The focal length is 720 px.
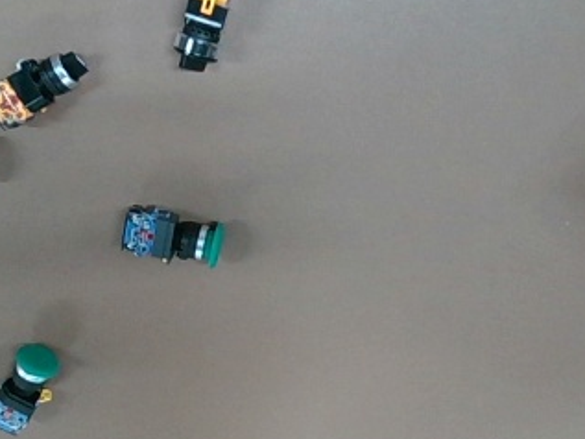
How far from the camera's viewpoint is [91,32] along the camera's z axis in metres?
0.546

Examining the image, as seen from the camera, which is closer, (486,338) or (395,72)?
(395,72)

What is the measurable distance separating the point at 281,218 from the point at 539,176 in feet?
0.706

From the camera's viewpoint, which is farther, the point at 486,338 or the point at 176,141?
the point at 486,338

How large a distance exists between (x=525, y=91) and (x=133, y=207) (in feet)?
1.075

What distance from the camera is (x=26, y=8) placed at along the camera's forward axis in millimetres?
540

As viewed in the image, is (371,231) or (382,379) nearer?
(371,231)

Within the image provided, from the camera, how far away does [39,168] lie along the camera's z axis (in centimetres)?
57.6

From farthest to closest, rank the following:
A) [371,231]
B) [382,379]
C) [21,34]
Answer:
[382,379]
[371,231]
[21,34]

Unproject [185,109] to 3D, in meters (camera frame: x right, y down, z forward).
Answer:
(-0.085, -0.087, 0.566)

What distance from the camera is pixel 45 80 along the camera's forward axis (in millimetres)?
532

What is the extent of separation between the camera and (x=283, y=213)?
0.592 metres

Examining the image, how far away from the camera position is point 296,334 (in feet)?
2.050

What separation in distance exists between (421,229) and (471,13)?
0.576ft

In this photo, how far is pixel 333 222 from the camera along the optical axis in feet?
1.955

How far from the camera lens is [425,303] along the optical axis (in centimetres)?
61.9

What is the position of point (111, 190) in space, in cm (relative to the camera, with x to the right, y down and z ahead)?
(-14.8, -2.3, 58.3)

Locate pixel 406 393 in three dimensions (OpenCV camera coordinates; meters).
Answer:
(0.103, 0.158, 0.644)

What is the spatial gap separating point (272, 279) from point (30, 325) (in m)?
0.215

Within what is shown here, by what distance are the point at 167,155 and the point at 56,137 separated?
0.089m

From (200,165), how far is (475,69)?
230 millimetres

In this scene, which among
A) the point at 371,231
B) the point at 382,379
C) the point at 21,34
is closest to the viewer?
the point at 21,34

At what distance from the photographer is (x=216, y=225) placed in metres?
0.576
